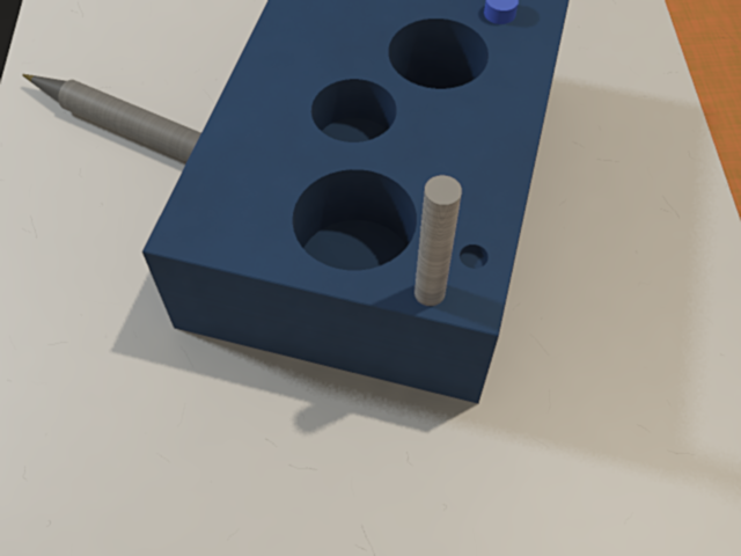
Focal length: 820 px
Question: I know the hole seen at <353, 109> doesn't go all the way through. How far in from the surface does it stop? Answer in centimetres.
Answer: 2.7

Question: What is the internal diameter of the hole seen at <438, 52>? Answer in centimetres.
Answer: 5.0

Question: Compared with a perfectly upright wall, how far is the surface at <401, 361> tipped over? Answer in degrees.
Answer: 0

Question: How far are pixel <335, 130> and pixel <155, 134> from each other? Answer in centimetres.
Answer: 10.4

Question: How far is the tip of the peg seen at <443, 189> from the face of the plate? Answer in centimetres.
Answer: 6.8

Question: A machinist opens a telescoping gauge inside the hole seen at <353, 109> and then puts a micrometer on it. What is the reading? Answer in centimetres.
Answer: 4.0

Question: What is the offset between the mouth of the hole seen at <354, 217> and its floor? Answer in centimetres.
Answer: 3.9

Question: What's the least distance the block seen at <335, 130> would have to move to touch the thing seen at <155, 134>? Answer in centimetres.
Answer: 0.4

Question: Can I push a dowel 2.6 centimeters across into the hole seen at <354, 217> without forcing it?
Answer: yes

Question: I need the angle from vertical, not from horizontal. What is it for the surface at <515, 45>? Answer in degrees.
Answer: 90

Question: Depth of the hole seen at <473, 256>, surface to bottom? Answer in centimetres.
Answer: 0.5

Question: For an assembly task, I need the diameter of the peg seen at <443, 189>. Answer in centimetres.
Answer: 1.2

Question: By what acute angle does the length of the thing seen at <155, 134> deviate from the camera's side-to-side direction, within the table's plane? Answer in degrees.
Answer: 27

